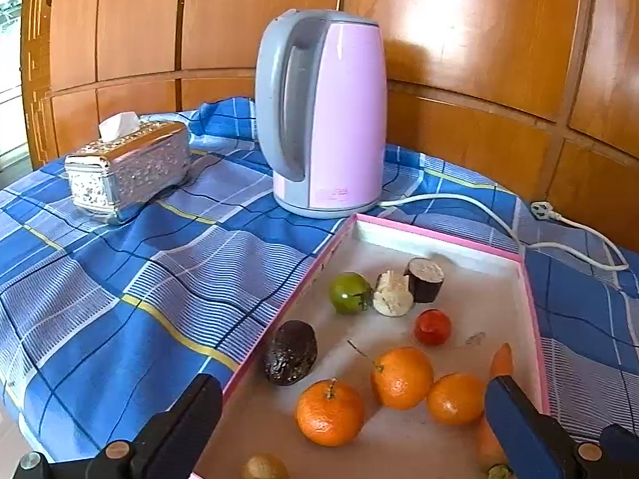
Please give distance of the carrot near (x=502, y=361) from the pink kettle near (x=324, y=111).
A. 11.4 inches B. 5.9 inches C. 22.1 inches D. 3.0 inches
A
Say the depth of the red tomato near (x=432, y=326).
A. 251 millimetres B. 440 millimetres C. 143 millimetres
A
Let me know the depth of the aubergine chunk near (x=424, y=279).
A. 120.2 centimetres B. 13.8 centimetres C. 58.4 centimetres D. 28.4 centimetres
D
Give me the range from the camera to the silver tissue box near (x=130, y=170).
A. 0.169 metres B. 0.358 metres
B
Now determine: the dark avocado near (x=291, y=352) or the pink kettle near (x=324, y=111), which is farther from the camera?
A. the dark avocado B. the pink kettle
B
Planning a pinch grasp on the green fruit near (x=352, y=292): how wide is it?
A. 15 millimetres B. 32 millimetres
B
